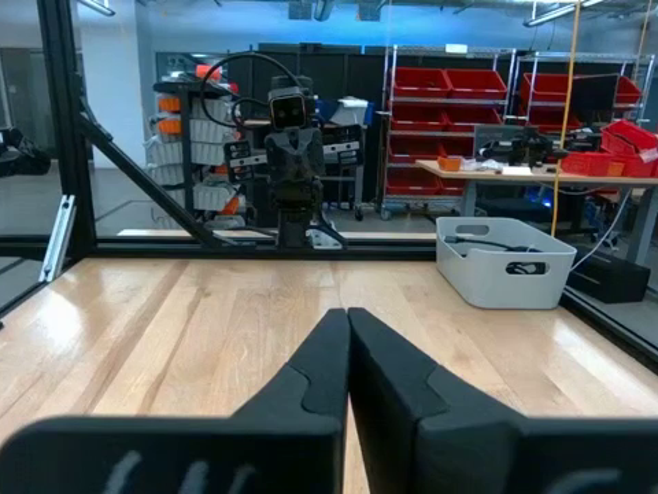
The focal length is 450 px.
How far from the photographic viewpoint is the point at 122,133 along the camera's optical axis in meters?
4.758

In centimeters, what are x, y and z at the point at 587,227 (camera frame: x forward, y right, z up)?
(365.9, 205.2, 15.8)

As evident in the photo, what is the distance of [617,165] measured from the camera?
260.6cm

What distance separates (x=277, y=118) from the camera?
0.586m

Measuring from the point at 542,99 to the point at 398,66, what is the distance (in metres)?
1.356

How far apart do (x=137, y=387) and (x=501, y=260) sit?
0.445 m

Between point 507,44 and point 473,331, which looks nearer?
point 473,331

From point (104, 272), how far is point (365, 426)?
675 mm

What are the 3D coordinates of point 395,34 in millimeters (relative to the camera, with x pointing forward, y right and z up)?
(4680, 685, 2209)

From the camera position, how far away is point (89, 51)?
4.531 m

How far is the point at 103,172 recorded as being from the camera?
14.432ft

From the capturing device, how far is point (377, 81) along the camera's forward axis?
4.378 metres

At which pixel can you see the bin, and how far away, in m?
(505, 265), 0.576 m

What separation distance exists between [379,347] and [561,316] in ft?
1.908

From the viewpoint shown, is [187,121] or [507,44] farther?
[507,44]

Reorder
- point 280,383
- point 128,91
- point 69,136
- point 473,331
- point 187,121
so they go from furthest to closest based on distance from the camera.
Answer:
point 128,91
point 187,121
point 69,136
point 473,331
point 280,383

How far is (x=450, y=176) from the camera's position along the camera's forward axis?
2.622m

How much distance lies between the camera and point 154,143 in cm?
268.6
